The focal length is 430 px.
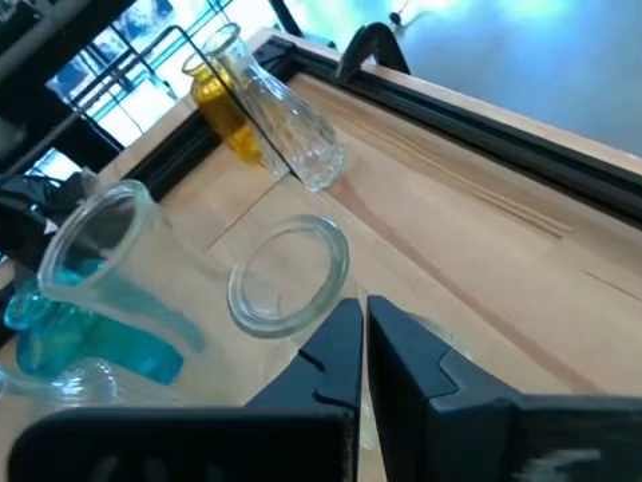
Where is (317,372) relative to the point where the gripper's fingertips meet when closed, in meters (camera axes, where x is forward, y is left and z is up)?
(-0.042, 0.011, -0.002)

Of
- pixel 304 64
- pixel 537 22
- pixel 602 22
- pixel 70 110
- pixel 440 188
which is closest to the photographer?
pixel 440 188

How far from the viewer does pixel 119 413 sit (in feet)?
0.12

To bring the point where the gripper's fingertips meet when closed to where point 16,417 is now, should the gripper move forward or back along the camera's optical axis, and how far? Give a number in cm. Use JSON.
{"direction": "forward", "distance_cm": 4.7}

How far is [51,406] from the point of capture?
164 millimetres

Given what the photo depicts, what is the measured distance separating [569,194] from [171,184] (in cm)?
41.2

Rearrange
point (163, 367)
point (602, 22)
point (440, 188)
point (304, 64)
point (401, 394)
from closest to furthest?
point (401, 394), point (163, 367), point (440, 188), point (304, 64), point (602, 22)

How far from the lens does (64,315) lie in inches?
9.28

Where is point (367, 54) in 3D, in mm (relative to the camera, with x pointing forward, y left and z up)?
(430, -46, 186)

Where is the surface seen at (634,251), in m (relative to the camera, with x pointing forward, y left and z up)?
(0.237, -0.173, -0.006)

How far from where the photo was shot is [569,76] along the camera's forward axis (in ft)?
4.71

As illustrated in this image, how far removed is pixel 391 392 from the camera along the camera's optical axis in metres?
0.08

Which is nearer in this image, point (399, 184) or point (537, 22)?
point (399, 184)

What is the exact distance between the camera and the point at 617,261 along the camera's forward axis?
0.24 m

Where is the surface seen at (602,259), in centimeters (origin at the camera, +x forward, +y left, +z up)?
(24.3, -15.9, -1.0)

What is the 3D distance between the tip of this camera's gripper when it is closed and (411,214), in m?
0.23

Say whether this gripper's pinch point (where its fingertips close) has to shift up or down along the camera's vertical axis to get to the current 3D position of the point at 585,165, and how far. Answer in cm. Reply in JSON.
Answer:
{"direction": "up", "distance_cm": 6.5}

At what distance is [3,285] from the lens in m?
0.58

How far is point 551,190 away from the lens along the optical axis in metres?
0.28

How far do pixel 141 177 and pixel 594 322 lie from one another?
0.50 metres

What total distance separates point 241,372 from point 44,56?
2.348ft

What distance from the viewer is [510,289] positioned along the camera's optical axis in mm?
258

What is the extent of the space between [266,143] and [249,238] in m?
0.09

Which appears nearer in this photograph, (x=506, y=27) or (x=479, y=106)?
(x=479, y=106)

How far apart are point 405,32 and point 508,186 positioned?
202.2cm

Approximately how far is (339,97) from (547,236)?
0.880 ft

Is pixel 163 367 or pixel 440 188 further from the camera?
pixel 440 188
